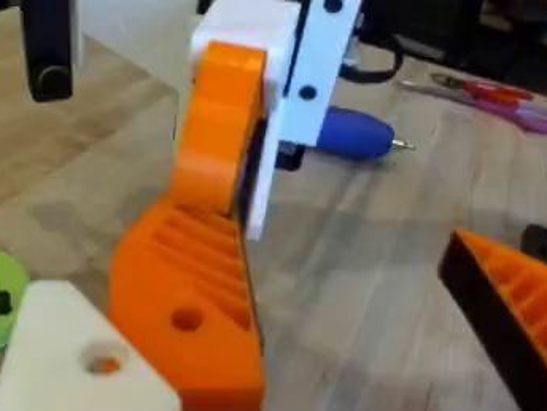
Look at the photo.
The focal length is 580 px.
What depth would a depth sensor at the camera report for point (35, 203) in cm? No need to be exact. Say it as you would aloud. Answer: Forty-five centimetres.
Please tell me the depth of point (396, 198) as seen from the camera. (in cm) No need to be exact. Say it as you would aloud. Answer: Fifty-seven centimetres.
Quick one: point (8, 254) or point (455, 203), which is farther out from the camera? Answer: Point (455, 203).
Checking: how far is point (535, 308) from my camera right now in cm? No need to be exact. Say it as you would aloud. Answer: Fourteen centimetres.
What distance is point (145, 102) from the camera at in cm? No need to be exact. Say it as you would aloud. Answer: Sixty-three centimetres.
